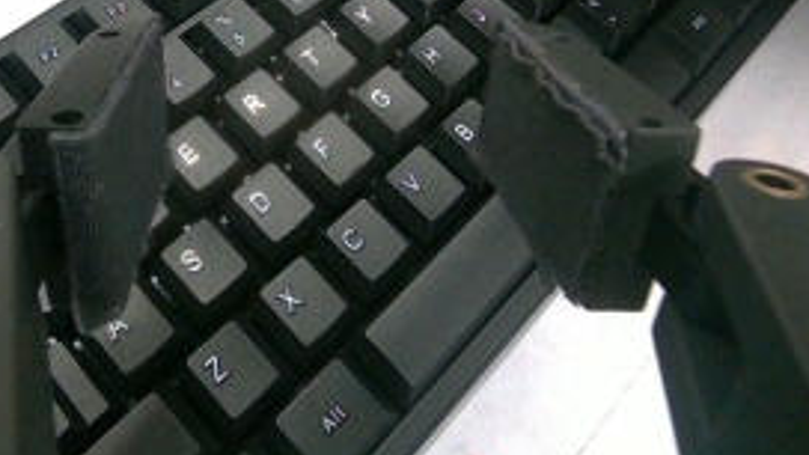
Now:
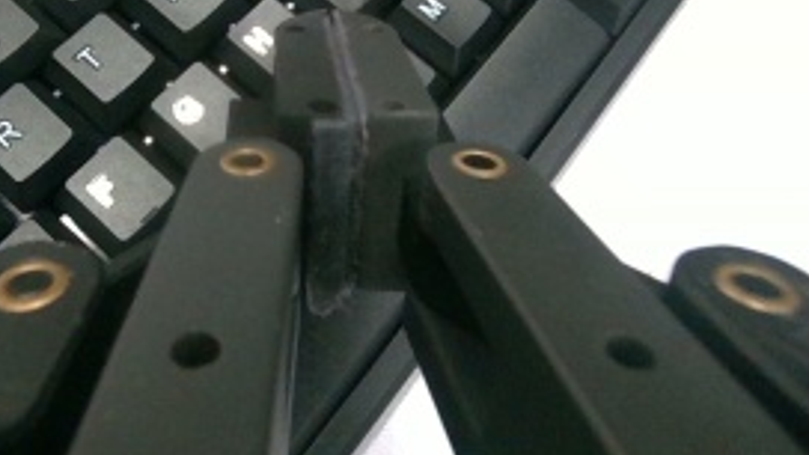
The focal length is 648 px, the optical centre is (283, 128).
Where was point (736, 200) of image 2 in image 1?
hidden
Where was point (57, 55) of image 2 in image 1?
[288, 51]
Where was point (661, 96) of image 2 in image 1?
[729, 131]
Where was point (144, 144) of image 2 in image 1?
[347, 120]
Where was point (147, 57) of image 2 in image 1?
[351, 59]
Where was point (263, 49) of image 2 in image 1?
[434, 60]
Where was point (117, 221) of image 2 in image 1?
[333, 170]
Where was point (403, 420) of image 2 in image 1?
[524, 351]
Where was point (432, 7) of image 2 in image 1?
hidden
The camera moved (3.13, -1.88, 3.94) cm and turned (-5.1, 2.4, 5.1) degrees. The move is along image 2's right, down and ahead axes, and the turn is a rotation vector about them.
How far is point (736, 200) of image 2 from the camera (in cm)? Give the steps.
Same point in image 1: hidden, so can't triangulate
Depth: about 13.5 cm
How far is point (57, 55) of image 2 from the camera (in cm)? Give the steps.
Same point in image 1: (288, 51)
Lens distortion: small
Without the rotation = (288, 51) rotated by (5.1, -2.4, -5.1) degrees = (251, -7)
Parallax in x = 251 - 57 = 194 px
Pixels from centre = 251 - 283 = -32 px
Depth = (focal length * move right - pixels from centre * move ahead) / parallax = (648 * 3.13 - (-32) * 3.94) / 194 = (2028.24 - (-126.08)) / 194 = 2154.32 / 194 = 11.1 cm
